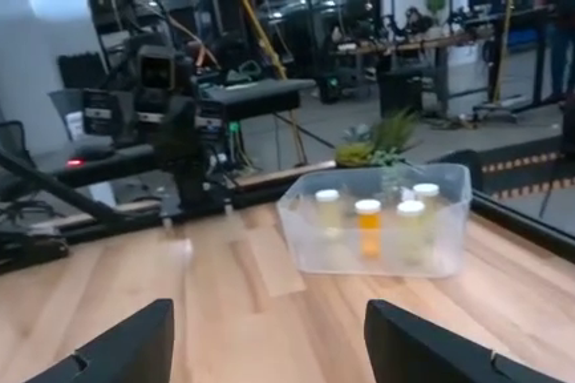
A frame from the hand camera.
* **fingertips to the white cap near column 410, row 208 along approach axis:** 13 inches.
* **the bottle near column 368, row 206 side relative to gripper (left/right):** Right.
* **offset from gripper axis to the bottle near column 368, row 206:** Right: 5 inches, down: 3 inches.
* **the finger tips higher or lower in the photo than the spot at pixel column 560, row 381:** Higher.
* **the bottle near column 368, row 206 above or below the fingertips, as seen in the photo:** Above.
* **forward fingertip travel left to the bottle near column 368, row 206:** 15 inches.
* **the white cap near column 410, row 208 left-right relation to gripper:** Right.
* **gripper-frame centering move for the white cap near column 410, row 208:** Right: 7 inches, down: 3 inches.
